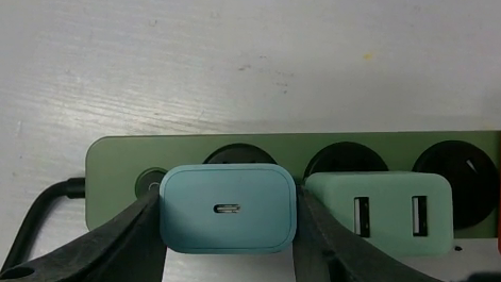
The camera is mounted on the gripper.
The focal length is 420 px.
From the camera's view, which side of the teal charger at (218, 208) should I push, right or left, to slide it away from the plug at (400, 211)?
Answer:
Right
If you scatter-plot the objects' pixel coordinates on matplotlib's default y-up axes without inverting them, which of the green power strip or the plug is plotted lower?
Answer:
The green power strip
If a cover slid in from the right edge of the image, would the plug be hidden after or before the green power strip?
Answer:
Before
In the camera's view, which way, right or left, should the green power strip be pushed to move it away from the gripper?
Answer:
Left
